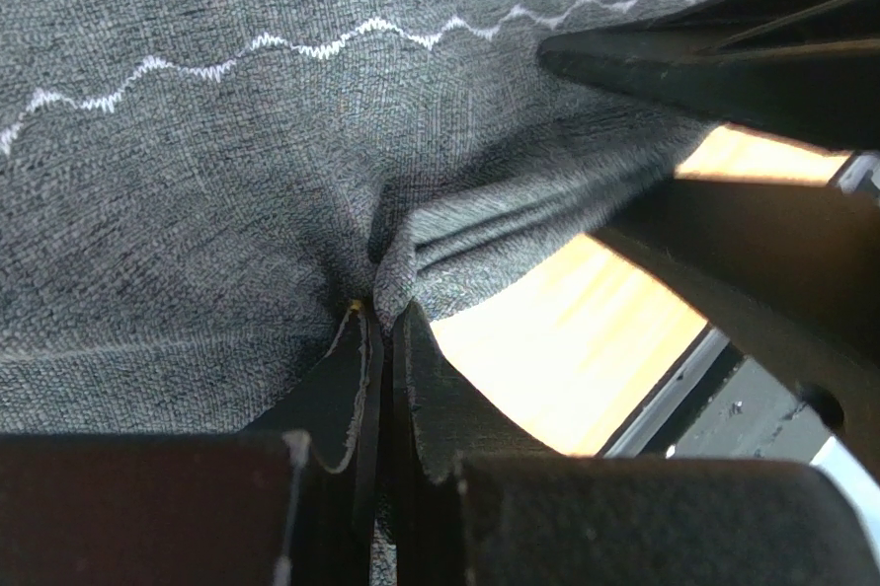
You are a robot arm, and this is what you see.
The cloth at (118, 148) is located 6.9 centimetres from the end effector's fingertips.
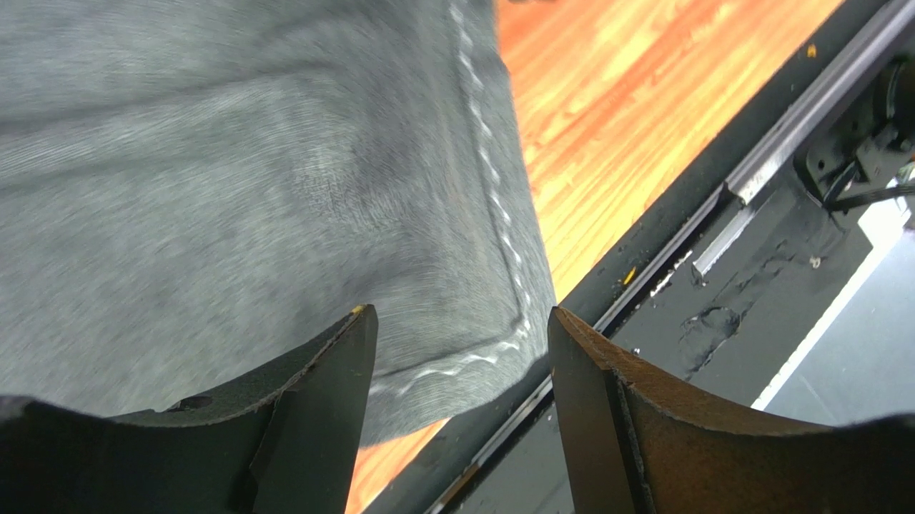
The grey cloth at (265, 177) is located 11.7 centimetres from the end effector's fingertips.
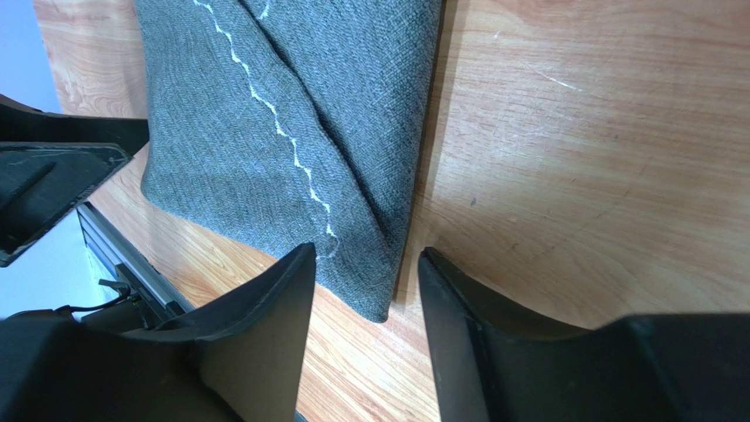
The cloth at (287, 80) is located 8.6 centimetres from the end effector's fingertips.
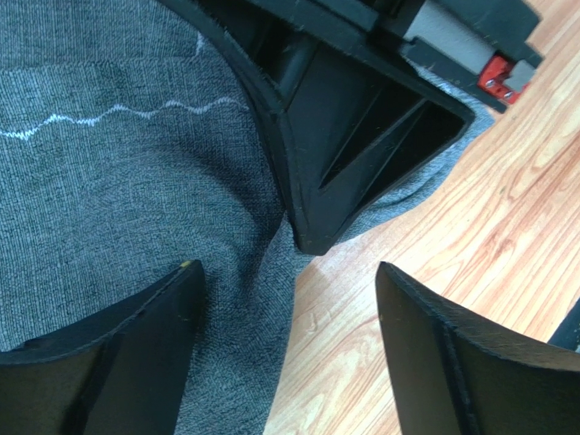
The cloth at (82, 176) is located 8.9 centimetres from the end effector's fingertips.
